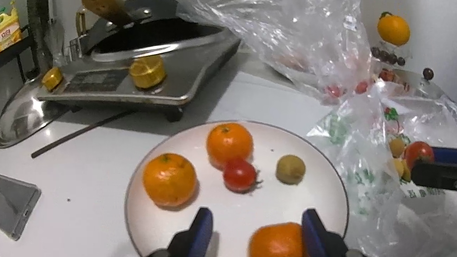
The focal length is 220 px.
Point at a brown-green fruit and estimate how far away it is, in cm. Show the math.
Location: (291, 169)
Edge pixels: (286, 184), (294, 155)
Size in the image = √((294 − 286)² + (184 − 155)²) = 30 px
True size ≈ 2.7 cm
Distance from the camera = focal length × true size ÷ size in the image = 220 × 2.7 ÷ 30 = 19.8 cm
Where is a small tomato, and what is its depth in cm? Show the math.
Location: (239, 175)
Edge pixels: (240, 157), (240, 193)
Size in the image = 193 − 157 = 36 px
True size ≈ 3.0 cm
Distance from the camera = focal length × true size ÷ size in the image = 220 × 3.0 ÷ 36 = 18.3 cm
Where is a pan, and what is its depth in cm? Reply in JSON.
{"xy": [156, 36], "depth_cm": 29.4}
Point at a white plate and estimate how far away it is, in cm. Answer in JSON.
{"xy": [165, 232], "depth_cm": 15.0}
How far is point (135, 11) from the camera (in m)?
0.29
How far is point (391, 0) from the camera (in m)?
0.43
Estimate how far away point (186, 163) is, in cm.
16.4
